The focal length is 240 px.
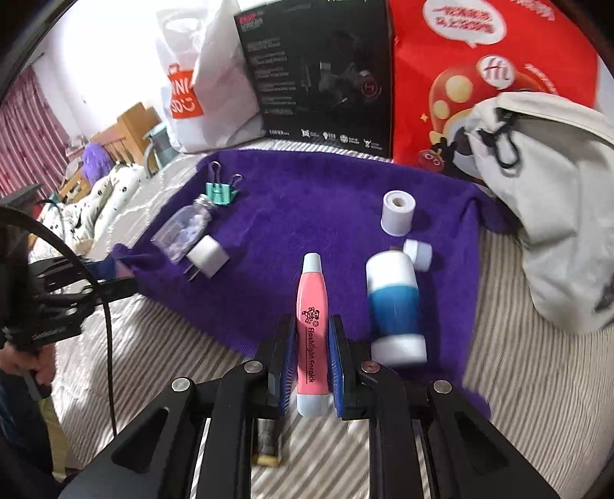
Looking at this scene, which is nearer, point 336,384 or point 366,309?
point 336,384

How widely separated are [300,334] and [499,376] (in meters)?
0.161

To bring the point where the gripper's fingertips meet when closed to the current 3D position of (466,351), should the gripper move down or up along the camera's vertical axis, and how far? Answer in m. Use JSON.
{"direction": "down", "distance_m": 0.018}

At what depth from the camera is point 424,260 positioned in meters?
0.168

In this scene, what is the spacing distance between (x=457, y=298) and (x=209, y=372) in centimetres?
20.0

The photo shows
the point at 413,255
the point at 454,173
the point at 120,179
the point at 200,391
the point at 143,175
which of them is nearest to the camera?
the point at 200,391

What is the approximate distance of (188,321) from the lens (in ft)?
0.584

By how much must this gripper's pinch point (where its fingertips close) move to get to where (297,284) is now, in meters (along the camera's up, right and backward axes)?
(0.017, -0.013, -0.066)

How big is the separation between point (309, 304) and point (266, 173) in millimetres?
213

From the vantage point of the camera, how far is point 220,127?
0.321 meters

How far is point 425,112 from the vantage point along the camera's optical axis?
18.8cm

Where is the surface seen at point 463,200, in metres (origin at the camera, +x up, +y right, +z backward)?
(0.055, 0.138, -0.178)

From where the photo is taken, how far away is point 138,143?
615mm

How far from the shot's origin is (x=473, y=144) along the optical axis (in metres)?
0.157

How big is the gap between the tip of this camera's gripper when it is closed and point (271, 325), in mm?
61

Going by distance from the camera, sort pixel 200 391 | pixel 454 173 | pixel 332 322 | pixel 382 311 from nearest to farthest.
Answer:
1. pixel 200 391
2. pixel 332 322
3. pixel 382 311
4. pixel 454 173

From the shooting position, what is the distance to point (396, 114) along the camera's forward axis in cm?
21.9

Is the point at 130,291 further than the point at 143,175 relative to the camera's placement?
No

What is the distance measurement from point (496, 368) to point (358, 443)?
119mm

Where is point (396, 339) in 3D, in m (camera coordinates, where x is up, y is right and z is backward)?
(-0.045, 0.049, -0.126)

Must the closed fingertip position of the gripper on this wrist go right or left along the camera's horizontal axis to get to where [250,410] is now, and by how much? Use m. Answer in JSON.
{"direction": "left", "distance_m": 0.020}

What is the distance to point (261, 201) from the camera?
0.262 metres

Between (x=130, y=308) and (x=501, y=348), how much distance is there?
376 millimetres

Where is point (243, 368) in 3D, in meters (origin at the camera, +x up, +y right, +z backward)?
(-0.037, -0.024, -0.074)

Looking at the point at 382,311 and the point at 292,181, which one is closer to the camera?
the point at 382,311

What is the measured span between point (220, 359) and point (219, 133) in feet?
1.131

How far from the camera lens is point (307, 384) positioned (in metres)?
0.103
